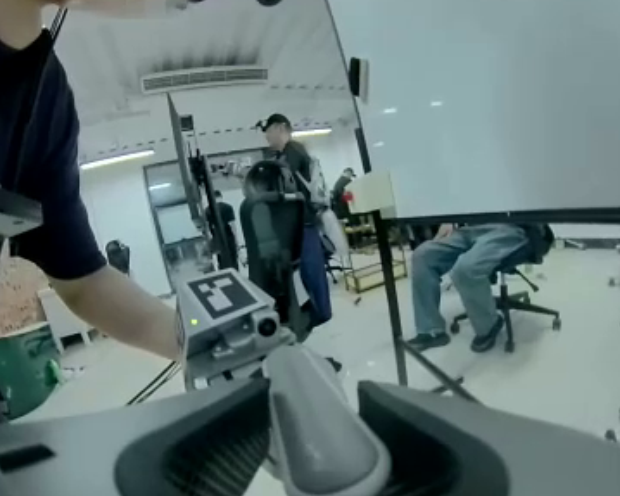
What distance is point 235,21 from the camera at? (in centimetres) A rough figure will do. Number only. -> 201
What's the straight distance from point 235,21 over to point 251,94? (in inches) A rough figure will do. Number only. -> 56
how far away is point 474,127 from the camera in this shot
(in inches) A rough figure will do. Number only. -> 15
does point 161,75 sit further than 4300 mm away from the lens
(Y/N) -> N
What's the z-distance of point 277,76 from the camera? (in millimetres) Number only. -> 3272
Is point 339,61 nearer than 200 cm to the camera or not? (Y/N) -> N
